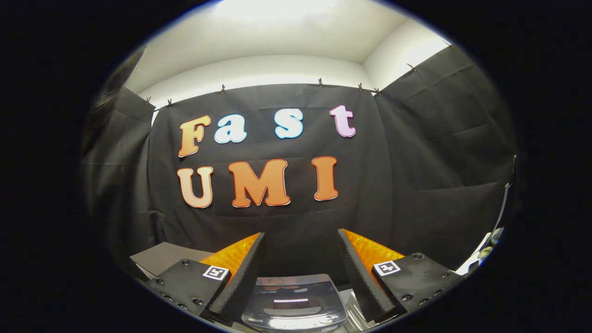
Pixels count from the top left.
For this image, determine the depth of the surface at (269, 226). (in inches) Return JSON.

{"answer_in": 34.8}

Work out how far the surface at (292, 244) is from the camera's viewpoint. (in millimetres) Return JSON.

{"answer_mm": 890}

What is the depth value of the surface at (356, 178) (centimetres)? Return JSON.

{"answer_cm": 100.9}

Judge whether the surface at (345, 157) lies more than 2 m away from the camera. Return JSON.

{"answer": false}

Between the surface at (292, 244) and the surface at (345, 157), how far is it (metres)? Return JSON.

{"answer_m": 0.790}

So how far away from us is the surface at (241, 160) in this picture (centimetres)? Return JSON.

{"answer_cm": 90.3}

